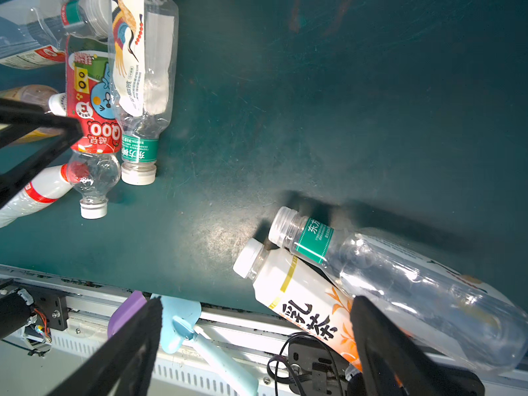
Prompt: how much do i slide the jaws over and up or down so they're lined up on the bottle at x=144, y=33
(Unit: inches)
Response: left 4.2; up 4.4

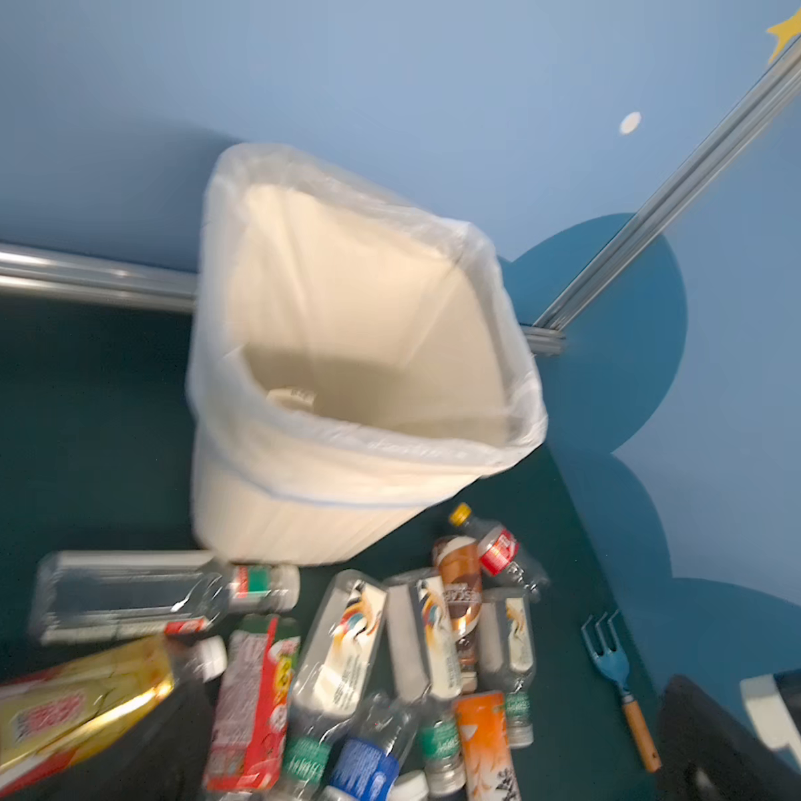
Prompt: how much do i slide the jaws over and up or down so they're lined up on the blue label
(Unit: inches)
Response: left 2.3; down 13.5

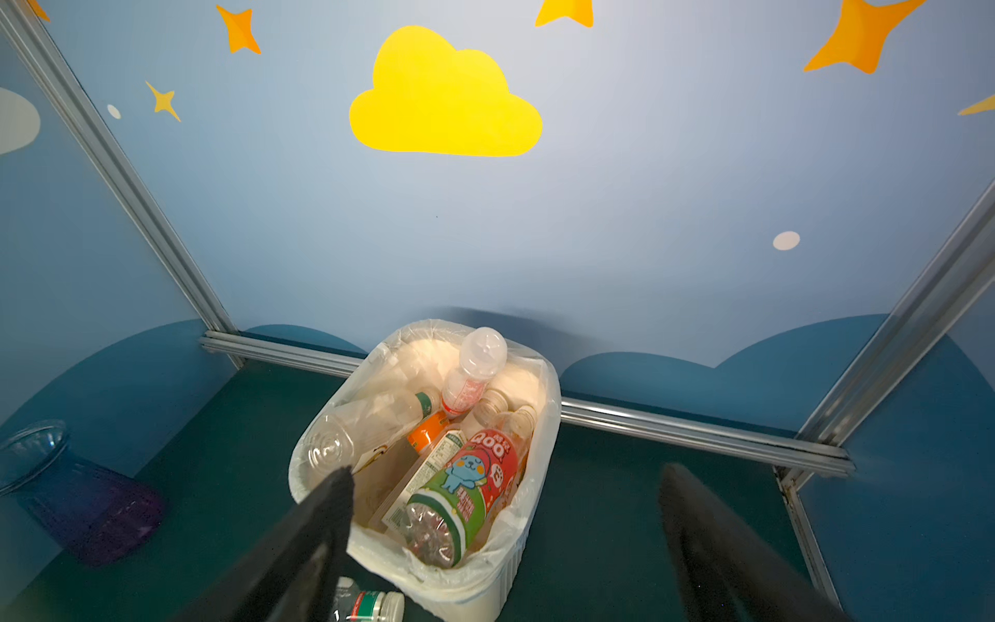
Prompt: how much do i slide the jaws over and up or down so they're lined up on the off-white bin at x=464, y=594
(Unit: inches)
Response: left 1.1; down 9.6

